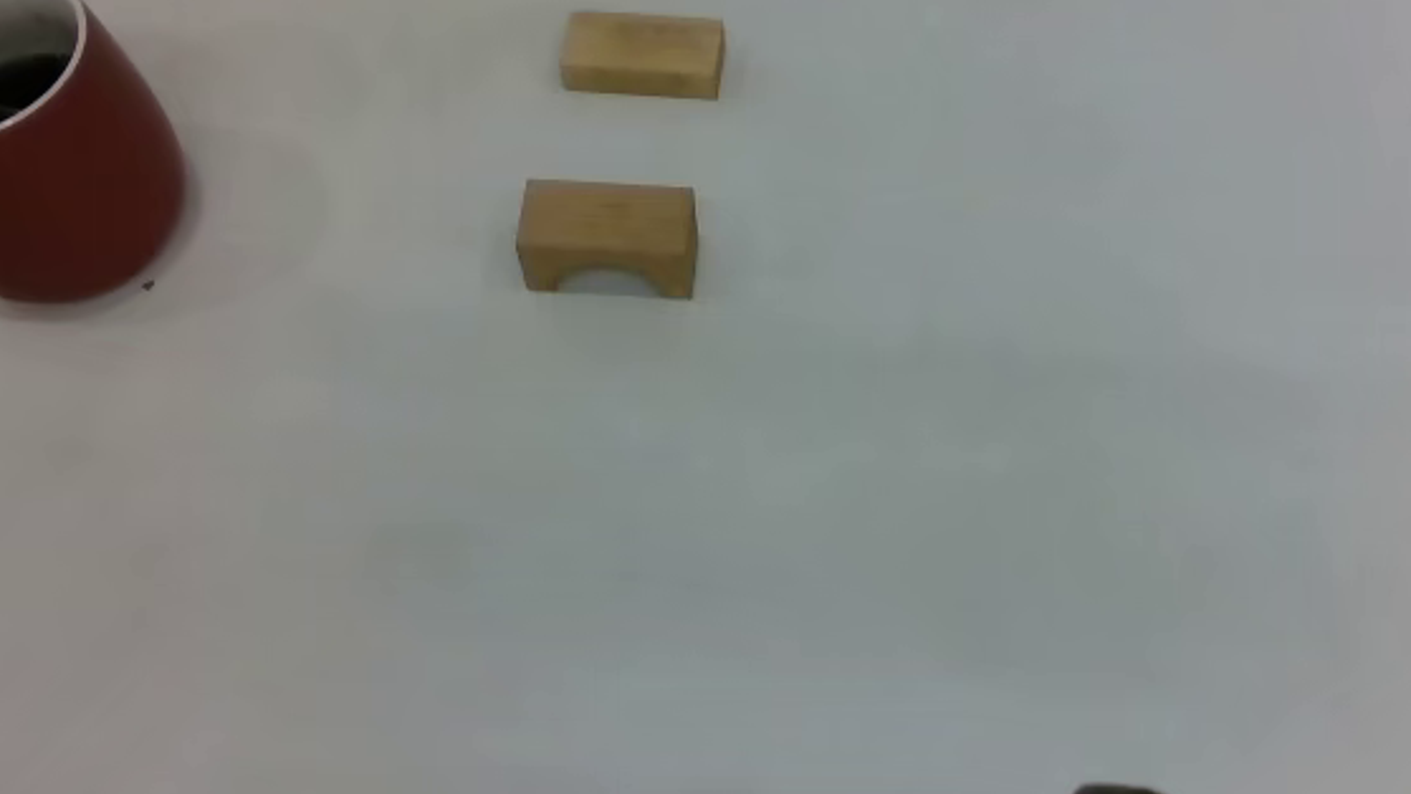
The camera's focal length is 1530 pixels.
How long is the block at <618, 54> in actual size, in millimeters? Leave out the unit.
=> 62
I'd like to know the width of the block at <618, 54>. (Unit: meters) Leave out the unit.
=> 0.032
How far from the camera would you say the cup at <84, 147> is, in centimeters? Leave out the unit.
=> 51.8
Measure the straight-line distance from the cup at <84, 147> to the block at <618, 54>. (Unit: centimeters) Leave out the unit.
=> 19.9
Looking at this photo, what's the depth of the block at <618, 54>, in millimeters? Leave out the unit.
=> 609
